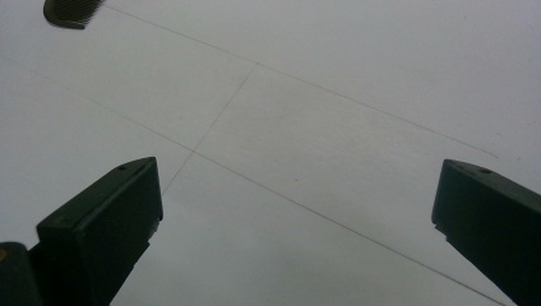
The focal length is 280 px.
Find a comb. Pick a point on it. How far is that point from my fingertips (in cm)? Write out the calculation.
Where the fingertips would meet: at (291, 168), depth: about 11.2 cm
Comb: at (68, 13), depth: about 26.1 cm
Ahead = object depth - fingertip depth = 26.1 - 11.2 = 14.9 cm
Right of the fingertips: about -20.0 cm
Down from the fingertips: about -13.9 cm
Total distance = sqrt(ahead^2 + right^2 + down^2) = sqrt(14.9^2 + (-20.0)^2 + (-13.9)^2) = 28.6 cm
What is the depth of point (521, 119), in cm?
20.4
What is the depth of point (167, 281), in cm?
15.9
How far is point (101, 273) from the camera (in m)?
0.061
